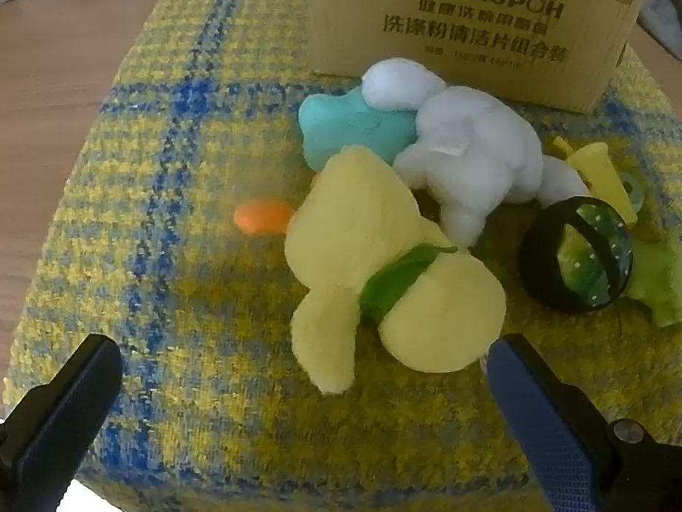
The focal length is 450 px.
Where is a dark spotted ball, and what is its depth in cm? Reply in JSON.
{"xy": [576, 255], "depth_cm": 18.3}
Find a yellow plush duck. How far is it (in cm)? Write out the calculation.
Position in the image: (383, 284)
Opposite edges: (293, 213), (444, 372)
Size in the image = sqrt((444 - 293)**2 + (372 - 213)**2) = 219 px
Physical size ~ 9.7 cm
Depth = focal length * physical size / size in the image = 450 * 9.7 / 219 = 19.9 cm
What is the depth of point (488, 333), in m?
0.176
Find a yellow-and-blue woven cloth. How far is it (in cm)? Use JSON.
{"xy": [179, 168], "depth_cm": 28.5}
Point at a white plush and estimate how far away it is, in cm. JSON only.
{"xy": [478, 153], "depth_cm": 20.4}
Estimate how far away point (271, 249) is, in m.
0.248
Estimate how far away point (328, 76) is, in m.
0.332
